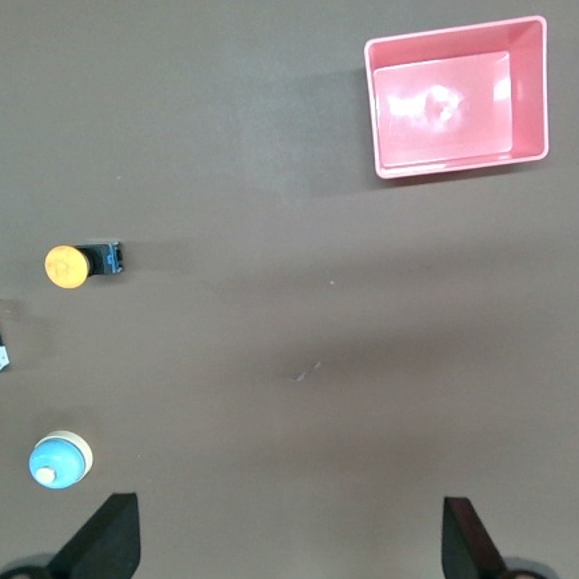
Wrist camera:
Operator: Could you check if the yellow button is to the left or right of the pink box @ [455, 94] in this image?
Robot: left
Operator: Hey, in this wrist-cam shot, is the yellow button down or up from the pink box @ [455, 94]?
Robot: down
